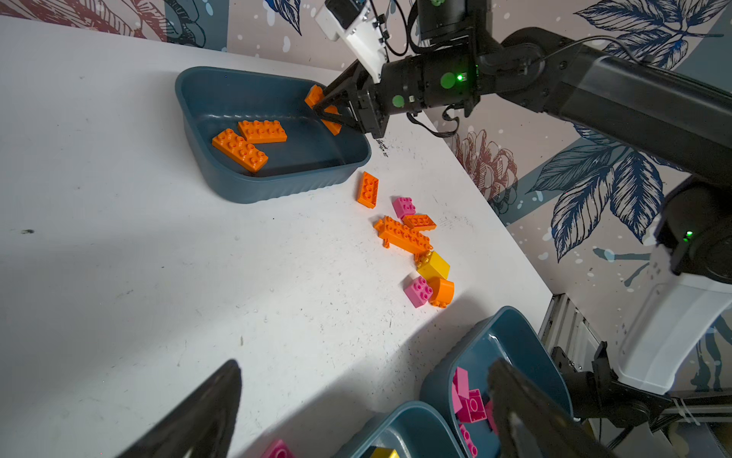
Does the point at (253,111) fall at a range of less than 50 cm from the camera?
yes
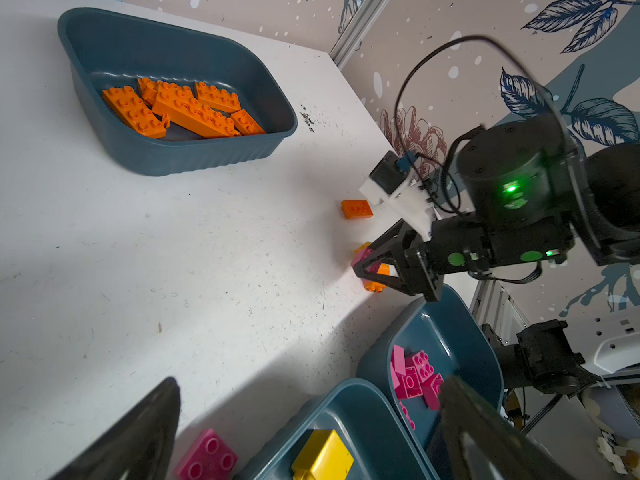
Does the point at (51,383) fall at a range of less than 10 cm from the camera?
no
